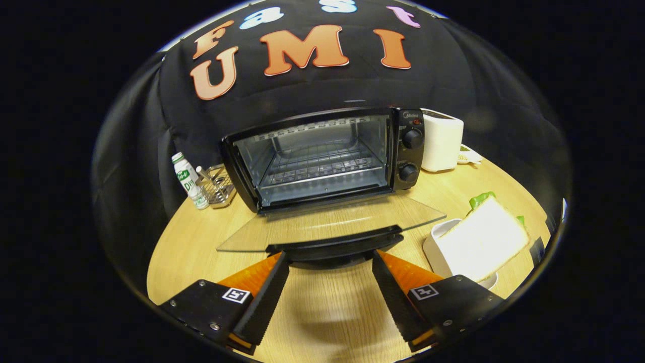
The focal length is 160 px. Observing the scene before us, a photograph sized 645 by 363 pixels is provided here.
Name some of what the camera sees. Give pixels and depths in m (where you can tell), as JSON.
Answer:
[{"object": "sandwich", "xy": [481, 242]}, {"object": "green label", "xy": [189, 180], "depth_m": 0.313}, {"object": "white dish", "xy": [434, 247], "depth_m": 0.169}, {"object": "small wire rack", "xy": [219, 185]}, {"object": "black toaster oven", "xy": [408, 151], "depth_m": 0.237}, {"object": "white appliance", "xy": [442, 141], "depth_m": 0.296}]

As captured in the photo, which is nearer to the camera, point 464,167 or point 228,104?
point 464,167

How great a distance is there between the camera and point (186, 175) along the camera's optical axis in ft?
1.00

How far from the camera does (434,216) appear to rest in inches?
9.99

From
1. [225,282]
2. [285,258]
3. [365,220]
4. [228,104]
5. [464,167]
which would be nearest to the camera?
[225,282]

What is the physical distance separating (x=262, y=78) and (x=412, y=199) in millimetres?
707

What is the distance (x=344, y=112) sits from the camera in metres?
0.20

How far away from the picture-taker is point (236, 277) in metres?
0.09

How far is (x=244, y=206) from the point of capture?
34.5 centimetres

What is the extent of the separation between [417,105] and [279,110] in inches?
24.28

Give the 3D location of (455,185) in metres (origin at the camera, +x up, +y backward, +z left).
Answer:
(0.007, -0.319, -0.319)

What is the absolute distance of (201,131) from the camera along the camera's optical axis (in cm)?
59.2

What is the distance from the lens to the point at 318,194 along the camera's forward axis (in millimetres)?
286

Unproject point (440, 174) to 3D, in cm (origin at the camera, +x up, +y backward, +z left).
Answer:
(4.3, -36.6, -30.2)

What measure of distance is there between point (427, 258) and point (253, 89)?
797 mm

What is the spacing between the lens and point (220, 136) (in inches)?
24.68

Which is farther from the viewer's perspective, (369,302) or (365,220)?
(365,220)

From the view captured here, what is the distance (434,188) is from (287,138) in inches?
15.09
